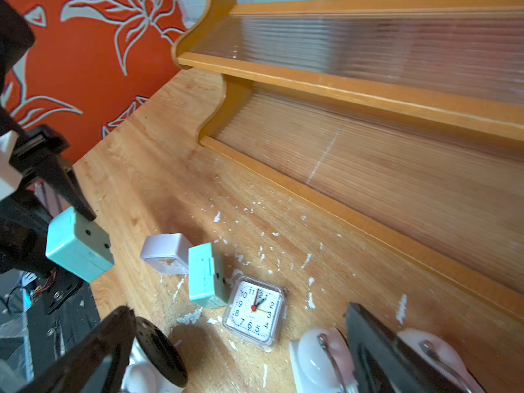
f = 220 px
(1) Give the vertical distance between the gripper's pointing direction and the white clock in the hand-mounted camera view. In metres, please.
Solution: Around 0.145 m down, I think.
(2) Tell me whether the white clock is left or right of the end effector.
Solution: Pretty sure it's right.
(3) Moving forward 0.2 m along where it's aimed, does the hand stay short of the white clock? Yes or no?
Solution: no
